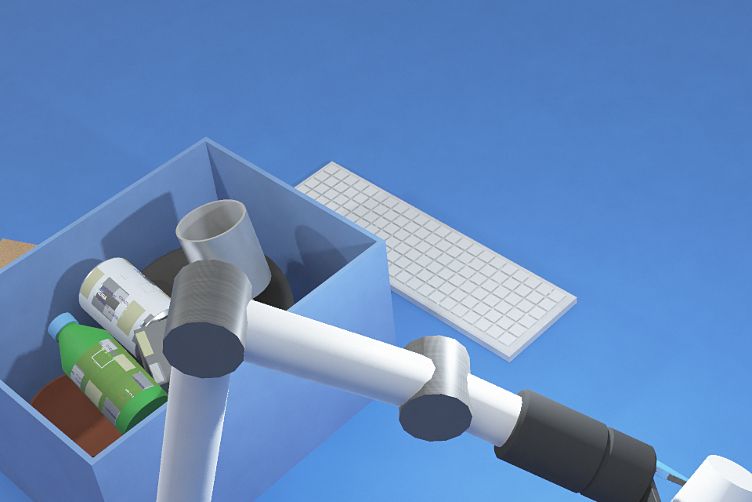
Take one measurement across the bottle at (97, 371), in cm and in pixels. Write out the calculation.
Actual span ≈ 5.9 cm
Edges: (79, 389), (123, 348)
Span in pixels = √((123 − 79)² + (389 − 348)²) = 60 px
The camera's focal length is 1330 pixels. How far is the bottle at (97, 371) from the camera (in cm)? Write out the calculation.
Distance from the camera = focal length × actual span ÷ span in pixels = 1330 × 5.9 ÷ 60 = 130.8 cm
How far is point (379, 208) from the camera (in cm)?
179.5
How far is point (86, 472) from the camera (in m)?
1.269
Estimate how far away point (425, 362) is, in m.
1.093
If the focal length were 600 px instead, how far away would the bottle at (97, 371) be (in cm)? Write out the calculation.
Distance from the camera = focal length × actual span ÷ span in pixels = 600 × 5.9 ÷ 60 = 59.0 cm
